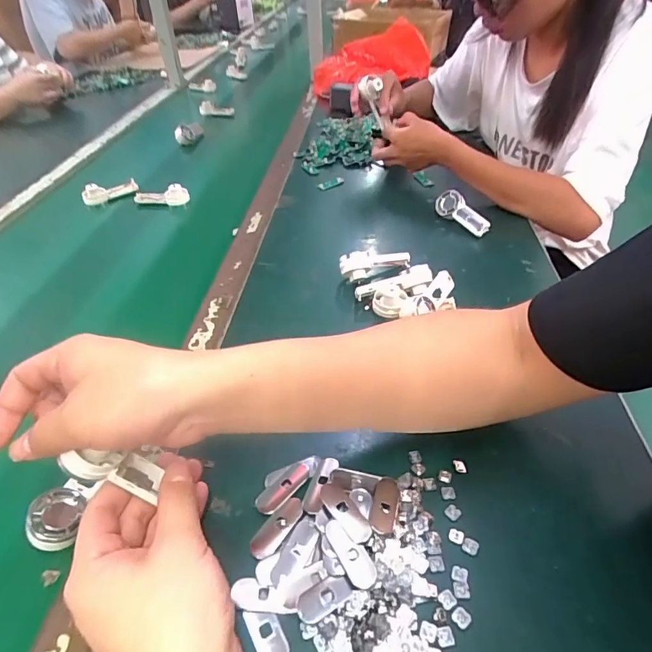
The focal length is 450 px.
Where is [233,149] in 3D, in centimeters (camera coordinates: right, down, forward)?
(-22.5, -42.9, 108.7)

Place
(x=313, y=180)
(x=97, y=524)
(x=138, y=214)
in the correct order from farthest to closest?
1. (x=313, y=180)
2. (x=138, y=214)
3. (x=97, y=524)

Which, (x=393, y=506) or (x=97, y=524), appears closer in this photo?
(x=97, y=524)

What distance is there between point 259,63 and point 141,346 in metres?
1.555

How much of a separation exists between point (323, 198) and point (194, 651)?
66.0 centimetres

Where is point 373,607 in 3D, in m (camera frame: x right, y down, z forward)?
(0.031, 0.183, 0.291)

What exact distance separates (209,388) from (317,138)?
74.6 centimetres

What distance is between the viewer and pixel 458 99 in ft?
3.075

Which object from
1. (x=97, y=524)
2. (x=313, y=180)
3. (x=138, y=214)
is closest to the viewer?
(x=97, y=524)

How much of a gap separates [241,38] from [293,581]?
1.665 m

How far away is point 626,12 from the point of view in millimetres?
666

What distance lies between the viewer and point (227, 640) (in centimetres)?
23.5

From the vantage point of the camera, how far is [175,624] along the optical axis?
22.9 centimetres

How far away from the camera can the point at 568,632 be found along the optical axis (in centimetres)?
28.1

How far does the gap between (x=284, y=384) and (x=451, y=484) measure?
170 mm

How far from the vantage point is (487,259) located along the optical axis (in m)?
0.602

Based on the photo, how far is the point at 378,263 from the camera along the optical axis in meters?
0.565

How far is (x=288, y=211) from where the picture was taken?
707 millimetres

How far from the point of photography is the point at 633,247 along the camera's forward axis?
282 millimetres

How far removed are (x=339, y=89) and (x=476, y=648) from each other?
1.030m

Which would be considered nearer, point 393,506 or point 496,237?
point 393,506

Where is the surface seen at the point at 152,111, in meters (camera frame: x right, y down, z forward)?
(-0.403, -0.498, 1.041)

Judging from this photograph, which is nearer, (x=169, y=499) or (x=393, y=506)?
(x=169, y=499)
